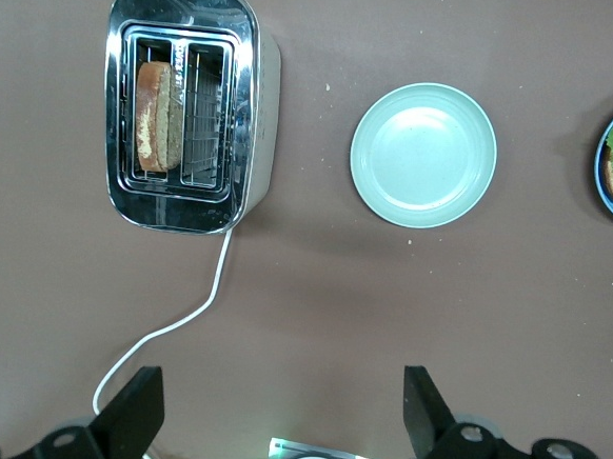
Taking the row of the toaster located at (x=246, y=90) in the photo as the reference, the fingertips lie below it.
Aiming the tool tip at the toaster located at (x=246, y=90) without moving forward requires 53 mm left and 168 mm up.
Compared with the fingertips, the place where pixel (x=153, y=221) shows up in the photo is higher.
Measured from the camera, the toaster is 398 mm away.
